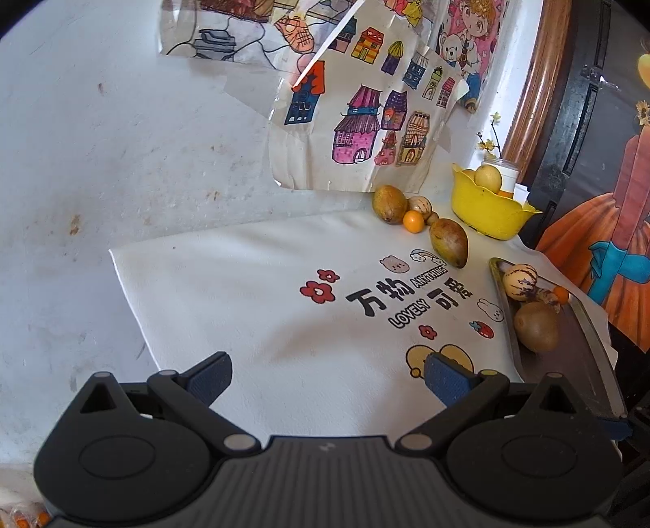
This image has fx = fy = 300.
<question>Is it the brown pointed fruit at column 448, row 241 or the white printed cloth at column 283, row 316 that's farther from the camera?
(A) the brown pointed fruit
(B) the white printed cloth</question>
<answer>A</answer>
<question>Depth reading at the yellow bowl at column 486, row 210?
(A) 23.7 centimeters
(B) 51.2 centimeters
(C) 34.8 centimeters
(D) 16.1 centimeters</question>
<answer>B</answer>
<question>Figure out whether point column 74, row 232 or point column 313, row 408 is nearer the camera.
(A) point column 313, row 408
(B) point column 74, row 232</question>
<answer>A</answer>
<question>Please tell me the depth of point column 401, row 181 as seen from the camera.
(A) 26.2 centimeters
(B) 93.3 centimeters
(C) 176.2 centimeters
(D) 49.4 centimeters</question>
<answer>D</answer>
